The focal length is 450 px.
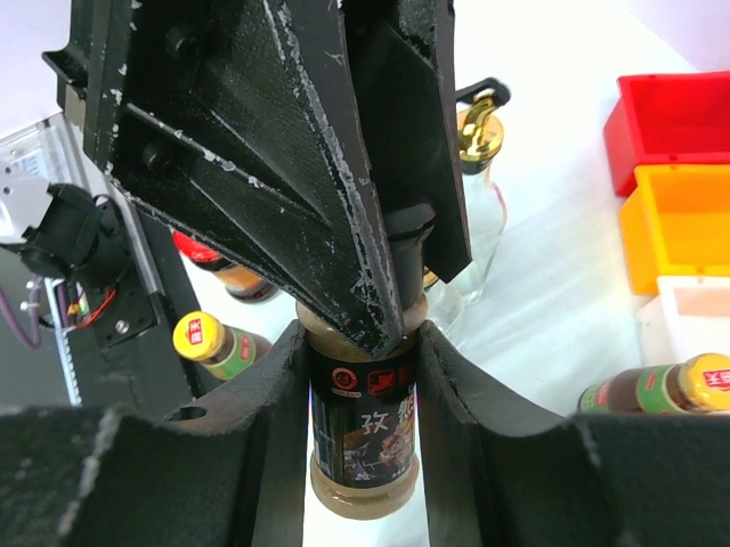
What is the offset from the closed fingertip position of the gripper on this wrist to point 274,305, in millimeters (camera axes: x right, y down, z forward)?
(-109, 17, 362)

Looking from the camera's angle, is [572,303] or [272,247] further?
[572,303]

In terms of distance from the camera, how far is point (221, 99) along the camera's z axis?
98 millimetres

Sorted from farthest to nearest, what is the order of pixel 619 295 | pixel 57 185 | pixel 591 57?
pixel 591 57, pixel 619 295, pixel 57 185

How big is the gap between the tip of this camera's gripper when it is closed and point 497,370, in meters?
0.342

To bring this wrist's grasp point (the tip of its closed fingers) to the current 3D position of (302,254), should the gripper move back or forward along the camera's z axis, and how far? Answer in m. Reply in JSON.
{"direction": "back", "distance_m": 0.043}

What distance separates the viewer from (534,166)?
0.541 meters

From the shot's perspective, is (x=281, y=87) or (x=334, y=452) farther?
(x=334, y=452)

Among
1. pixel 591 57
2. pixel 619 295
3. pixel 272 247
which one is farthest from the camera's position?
pixel 591 57

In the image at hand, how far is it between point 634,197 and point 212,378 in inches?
19.25

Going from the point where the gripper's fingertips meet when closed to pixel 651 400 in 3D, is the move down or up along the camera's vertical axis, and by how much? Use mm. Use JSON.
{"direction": "down", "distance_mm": 69}

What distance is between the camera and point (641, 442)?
0.032 meters

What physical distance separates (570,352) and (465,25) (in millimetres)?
486

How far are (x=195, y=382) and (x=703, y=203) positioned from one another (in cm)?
58.3

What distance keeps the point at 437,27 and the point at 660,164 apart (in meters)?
0.428

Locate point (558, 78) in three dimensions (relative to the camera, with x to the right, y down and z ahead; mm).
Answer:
(250, -264, 589)

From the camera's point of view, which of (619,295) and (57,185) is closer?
(57,185)

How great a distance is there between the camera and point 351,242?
3.88 inches

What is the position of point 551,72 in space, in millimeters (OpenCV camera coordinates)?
(243, -274, 593)

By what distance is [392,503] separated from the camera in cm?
14.7

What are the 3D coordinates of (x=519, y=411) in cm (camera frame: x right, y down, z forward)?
(2.5, 2.3, 7.4)

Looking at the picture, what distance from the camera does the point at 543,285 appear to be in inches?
19.05

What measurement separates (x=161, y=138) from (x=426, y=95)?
0.069 m

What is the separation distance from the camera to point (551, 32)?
2.030 feet

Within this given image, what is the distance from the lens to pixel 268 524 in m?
0.075

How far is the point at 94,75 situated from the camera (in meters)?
0.094

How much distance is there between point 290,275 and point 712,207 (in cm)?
54.5
